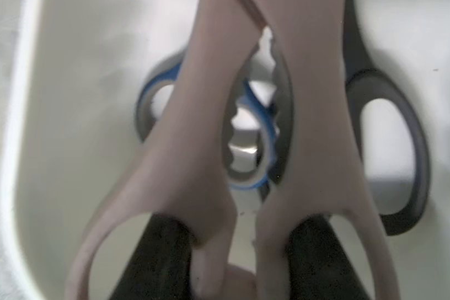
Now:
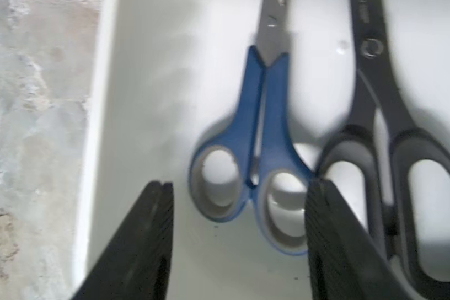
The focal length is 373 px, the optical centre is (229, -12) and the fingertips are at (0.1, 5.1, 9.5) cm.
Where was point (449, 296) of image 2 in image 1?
[389, 227]
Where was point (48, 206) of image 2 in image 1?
out of view
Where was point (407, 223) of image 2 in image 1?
[357, 156]
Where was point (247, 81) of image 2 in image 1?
[202, 10]
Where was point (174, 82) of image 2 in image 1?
[122, 12]
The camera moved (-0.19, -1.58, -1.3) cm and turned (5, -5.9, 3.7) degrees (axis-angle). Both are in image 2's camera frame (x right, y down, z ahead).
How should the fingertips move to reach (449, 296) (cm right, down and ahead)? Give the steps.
Same point in image 1: (389, 227)
Lens distortion: small, but non-square pixels can throw off triangulation
Estimated depth ≈ 14.9 cm
Right of the camera ≈ 8.8 cm
Down from the camera ≈ 11.5 cm
Offset = (right, down, depth) - fingertips = (8.8, 11.5, 14.9) - (0.1, 5.1, 9.5) = (8.7, 6.4, 5.4) cm
Between the fingers? no
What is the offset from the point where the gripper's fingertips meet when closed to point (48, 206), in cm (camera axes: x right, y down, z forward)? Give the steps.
Same point in image 1: out of view, so can't triangulate
Estimated depth ≈ 21.4 cm
Right of the camera ≈ -10.5 cm
Down from the camera ≈ 11.7 cm
Offset = (right, down, depth) - fingertips = (-10.5, 11.7, 21.4) - (0.1, 5.1, 9.5) = (-10.6, 6.6, 11.9) cm
Between the fingers? no
